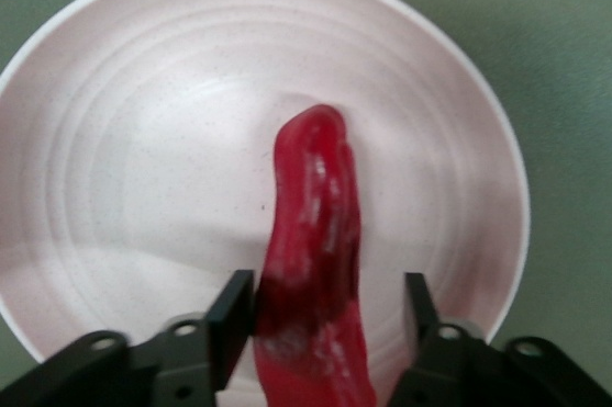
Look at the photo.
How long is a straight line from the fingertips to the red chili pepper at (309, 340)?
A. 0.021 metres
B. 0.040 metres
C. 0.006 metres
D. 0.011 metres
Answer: A
